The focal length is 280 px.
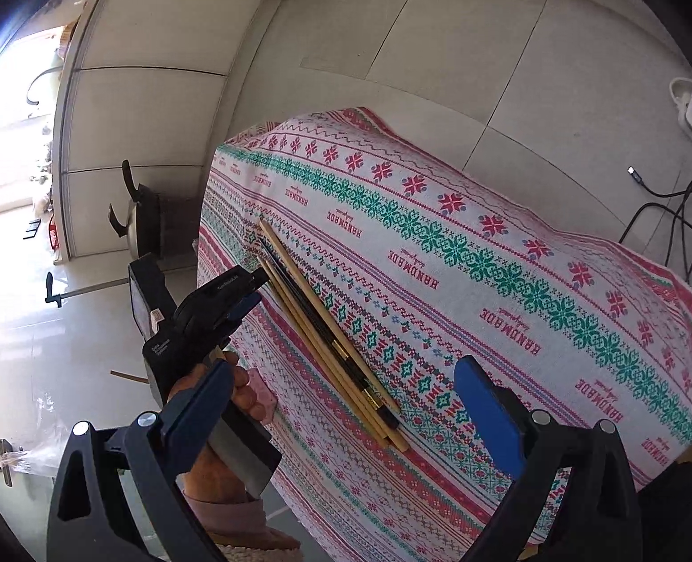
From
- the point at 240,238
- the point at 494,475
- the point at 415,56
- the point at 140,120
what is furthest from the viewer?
the point at 140,120

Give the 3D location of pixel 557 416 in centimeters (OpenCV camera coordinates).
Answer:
(11.9, 7.6, 10.5)

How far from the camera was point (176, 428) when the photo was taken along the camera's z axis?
6.2 cm

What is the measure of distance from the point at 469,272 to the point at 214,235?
394 mm

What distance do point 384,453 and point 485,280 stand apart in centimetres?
17.6

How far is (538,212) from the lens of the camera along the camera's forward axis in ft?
0.993

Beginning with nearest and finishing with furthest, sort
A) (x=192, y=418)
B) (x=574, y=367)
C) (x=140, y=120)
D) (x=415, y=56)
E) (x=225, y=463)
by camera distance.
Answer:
(x=192, y=418), (x=574, y=367), (x=225, y=463), (x=415, y=56), (x=140, y=120)

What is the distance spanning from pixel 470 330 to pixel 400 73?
1.643 ft

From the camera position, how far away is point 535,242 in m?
0.118

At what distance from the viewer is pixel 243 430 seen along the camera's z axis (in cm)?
17.2

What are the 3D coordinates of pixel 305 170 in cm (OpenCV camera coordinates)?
(-3.6, -10.1, 23.3)

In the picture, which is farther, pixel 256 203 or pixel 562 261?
pixel 256 203

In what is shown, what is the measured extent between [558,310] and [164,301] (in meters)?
0.264

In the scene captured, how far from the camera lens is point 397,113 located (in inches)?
17.11

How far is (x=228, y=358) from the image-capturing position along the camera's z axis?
0.215 meters

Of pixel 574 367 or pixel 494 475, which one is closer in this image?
pixel 574 367

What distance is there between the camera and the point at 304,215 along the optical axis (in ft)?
0.793

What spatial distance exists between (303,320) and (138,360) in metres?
0.744

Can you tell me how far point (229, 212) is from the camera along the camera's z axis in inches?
13.86

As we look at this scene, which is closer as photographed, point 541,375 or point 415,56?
point 541,375

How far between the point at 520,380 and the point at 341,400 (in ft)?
0.537

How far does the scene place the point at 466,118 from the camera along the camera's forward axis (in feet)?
1.143

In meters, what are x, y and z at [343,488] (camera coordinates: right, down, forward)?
(-0.003, 0.254, 0.266)
